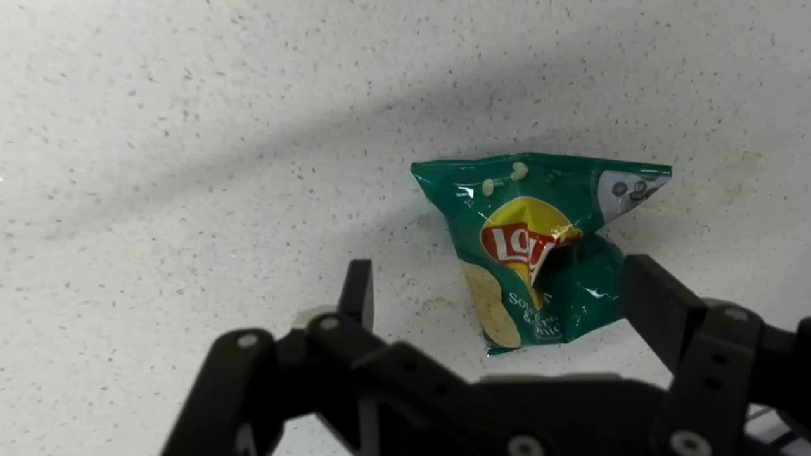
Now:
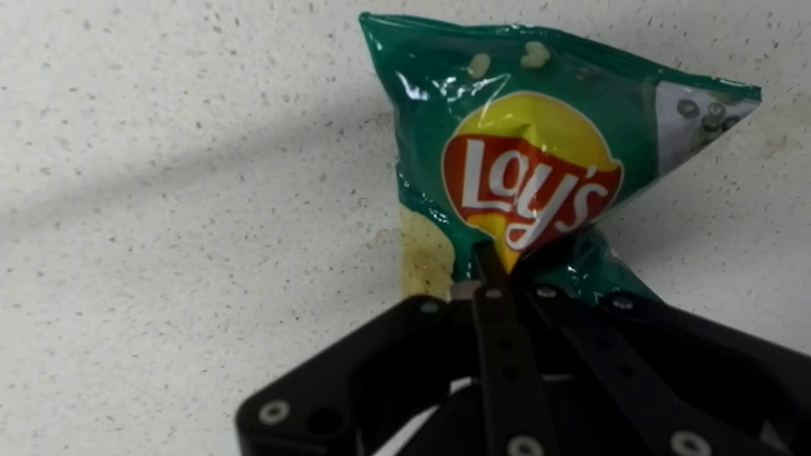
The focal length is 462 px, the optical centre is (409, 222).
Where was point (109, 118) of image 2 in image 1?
[225, 248]
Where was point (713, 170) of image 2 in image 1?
[686, 218]
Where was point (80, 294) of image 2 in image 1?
hidden
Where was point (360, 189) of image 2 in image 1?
[408, 272]
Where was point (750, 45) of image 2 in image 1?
[699, 125]
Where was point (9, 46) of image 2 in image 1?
[158, 211]
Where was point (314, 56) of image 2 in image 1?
[369, 184]
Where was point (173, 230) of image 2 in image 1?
[271, 322]
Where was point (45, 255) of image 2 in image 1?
[178, 352]
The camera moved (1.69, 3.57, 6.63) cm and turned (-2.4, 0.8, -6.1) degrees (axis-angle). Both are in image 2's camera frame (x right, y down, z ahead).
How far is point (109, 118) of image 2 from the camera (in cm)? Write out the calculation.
Match in image 1: (225, 248)
Lens distortion: small
With the camera's turn undone = (225, 248) rotated by (2.4, -0.8, 6.1) degrees = (217, 209)
Parallax in x = 217 - 109 = 108 px
Pixels from centre = 217 - 409 = -192 px
Depth = (focal length · move right - pixels from centre · move ahead) / parallax = (462 · 1.69 - (-192) · 6.63) / 108 = (780.78 - (-1272.96)) / 108 = 2053.74 / 108 = 19.0 cm
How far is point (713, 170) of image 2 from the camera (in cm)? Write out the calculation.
Match in image 1: (686, 218)
Lens distortion: small
With the camera's turn undone = (686, 218) rotated by (2.4, -0.8, 6.1) degrees = (677, 228)
Parallax in y = 228 - 170 = 58 px
Pixels from centre = 228 - 222 = 6 px
Depth = (focal length · move down - pixels from centre · move ahead) / parallax = (462 · 3.57 - 6 · 6.63) / 58 = (1649.34 - 39.78) / 58 = 1609.56 / 58 = 27.8 cm
